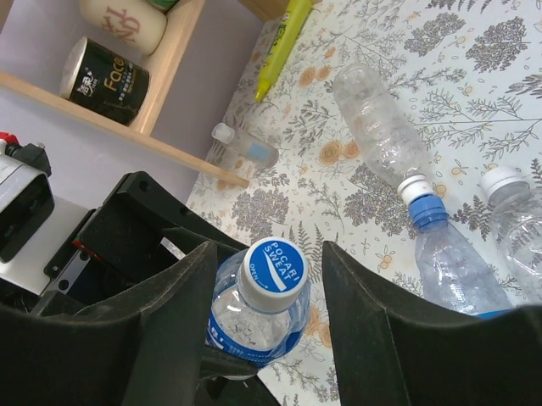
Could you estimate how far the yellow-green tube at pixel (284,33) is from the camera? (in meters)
0.638 meters
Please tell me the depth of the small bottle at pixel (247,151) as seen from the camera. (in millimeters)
552 millimeters
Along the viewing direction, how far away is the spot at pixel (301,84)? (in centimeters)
60.1 centimeters
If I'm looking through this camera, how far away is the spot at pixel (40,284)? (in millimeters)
187 millimeters
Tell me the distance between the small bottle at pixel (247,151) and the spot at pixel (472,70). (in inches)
12.9 inches
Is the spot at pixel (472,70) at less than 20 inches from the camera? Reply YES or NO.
YES
